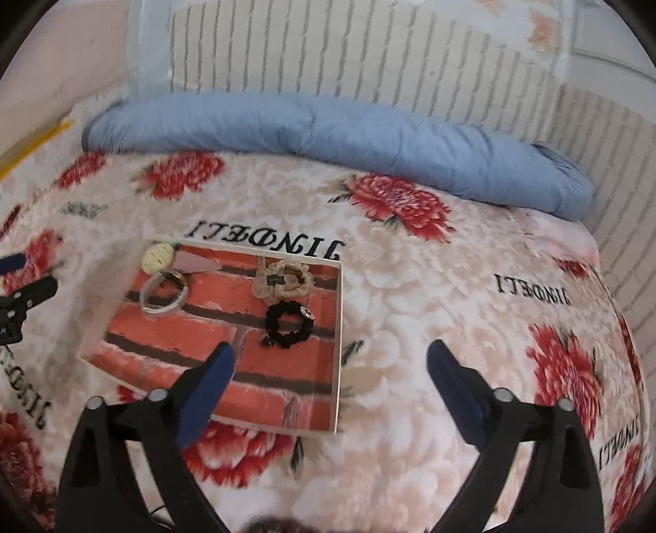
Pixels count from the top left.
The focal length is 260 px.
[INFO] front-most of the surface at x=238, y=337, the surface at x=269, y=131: The surface at x=238, y=337.
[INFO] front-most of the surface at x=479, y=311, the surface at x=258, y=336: The surface at x=258, y=336.
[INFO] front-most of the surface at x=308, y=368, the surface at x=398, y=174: The surface at x=308, y=368.
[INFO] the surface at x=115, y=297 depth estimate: 29 cm.
